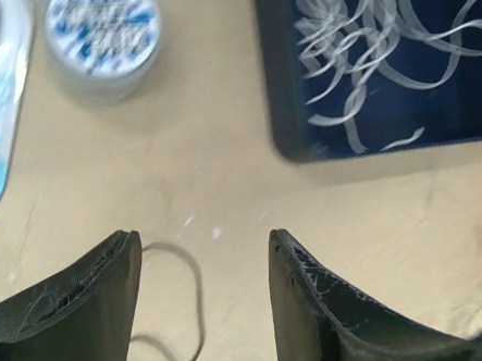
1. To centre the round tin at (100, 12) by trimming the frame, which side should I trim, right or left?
Right.
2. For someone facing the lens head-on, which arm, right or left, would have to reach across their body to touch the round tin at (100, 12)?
Left.
